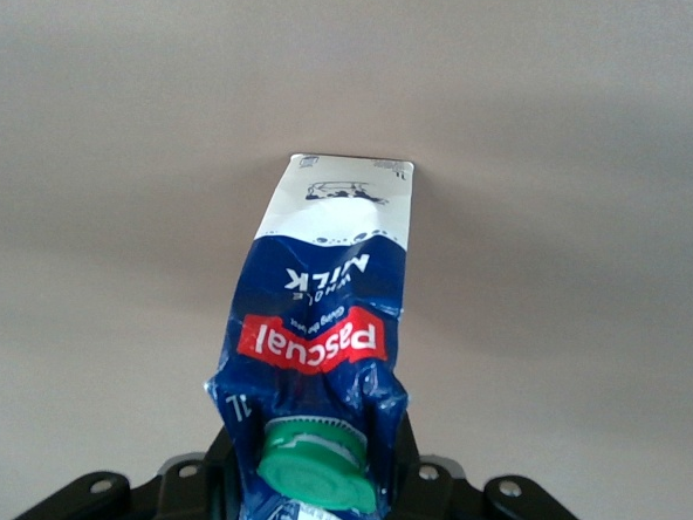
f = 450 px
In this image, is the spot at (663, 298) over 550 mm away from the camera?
No
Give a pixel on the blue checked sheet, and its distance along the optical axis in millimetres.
Blue checked sheet not found
